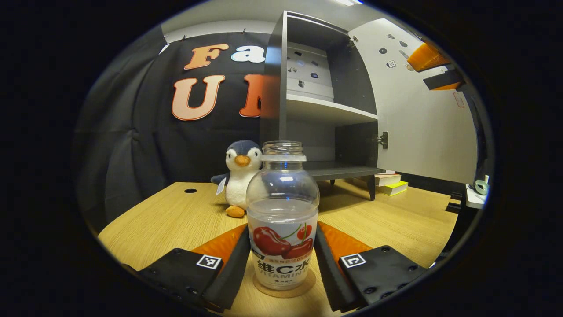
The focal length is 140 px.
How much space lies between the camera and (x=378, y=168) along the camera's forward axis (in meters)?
0.387

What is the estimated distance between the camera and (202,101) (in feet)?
2.026

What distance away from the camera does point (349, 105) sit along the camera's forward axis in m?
0.522

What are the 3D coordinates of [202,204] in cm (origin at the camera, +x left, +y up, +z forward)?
(26.2, -17.0, 40.7)

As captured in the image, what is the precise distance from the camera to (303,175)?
110 millimetres

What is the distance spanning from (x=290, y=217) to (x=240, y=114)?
69.0cm

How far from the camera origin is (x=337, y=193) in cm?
52.9

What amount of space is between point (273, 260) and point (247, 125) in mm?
687

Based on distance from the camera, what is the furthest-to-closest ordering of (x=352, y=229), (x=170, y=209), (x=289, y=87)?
(x=289, y=87)
(x=170, y=209)
(x=352, y=229)

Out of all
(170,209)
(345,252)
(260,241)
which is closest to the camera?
(345,252)

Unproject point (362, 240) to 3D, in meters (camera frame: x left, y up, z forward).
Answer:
(-0.177, -0.195, 0.219)

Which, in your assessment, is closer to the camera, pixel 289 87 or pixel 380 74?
pixel 380 74

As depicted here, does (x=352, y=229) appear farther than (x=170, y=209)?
No

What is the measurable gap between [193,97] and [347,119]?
0.767 meters

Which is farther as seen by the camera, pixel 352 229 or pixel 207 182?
pixel 207 182

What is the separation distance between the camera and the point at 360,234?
0.243 meters

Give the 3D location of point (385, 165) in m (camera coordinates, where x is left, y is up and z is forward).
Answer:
(-0.334, -0.019, 0.355)

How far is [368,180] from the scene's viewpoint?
412mm

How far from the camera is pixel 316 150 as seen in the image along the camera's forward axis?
1.966 feet

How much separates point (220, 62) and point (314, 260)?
106.4 cm

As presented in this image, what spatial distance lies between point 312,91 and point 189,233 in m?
0.751

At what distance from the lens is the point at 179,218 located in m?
0.281

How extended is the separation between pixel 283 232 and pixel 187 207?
16.66 inches
